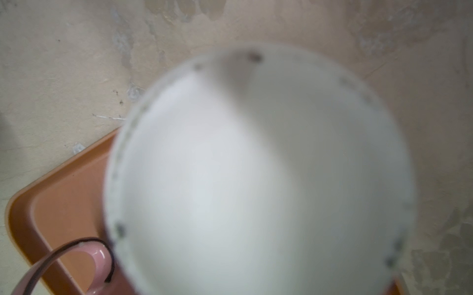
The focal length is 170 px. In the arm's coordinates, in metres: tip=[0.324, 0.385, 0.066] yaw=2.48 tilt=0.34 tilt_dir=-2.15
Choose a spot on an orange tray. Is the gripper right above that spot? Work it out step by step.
Orange tray: pixel (53, 214)
Spot straight below the gripper: (233, 201)
Offset right in the image ≈ -0.160 m
Offset up in the image ≈ -0.013 m
Image right, in the arm's axes = (cos(yaw), sin(yaw)) = (cos(2.48), sin(2.48)) = (-0.789, 0.614)
Image up, in the arm's axes = (-sin(yaw), cos(yaw)) = (-0.614, -0.789)
Move = offset right * image right + offset up * image up = -0.160 * (-0.789, 0.614) + (-0.013) * (-0.614, -0.789) = (0.134, -0.088) m
Target = tip + move = (0.324, 0.385) + (0.134, -0.088) = (0.458, 0.297) m
Distance to move = sqrt(0.134^2 + (-0.088)^2) = 0.160 m
Lined up (within 0.02 m)? 0.160 >= 0.02, so no
